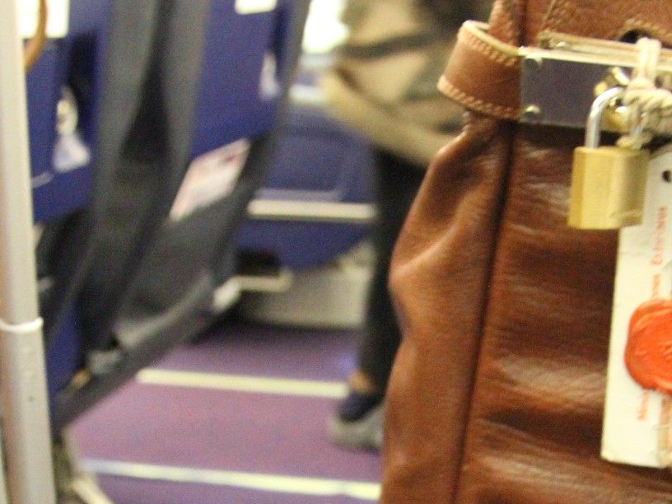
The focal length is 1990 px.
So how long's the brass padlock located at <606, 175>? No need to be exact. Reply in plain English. The actual length of the brass padlock located at <606, 175> is close to 54mm.
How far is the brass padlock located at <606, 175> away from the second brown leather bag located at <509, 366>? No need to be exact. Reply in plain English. The distance of the brass padlock located at <606, 175> from the second brown leather bag located at <509, 366> is about 110mm.
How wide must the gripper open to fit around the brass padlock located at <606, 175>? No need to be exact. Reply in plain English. Side to side, the width of the brass padlock located at <606, 175> is about 29mm.
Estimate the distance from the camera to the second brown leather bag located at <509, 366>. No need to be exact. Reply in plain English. The distance between the lens and the second brown leather bag located at <509, 366> is 861mm.
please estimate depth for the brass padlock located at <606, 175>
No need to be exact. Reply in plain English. The estimated depth of the brass padlock located at <606, 175> from the camera is 781mm.
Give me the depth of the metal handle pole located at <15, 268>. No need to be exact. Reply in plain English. Looking through the camera, the metal handle pole located at <15, 268> is about 952mm away.
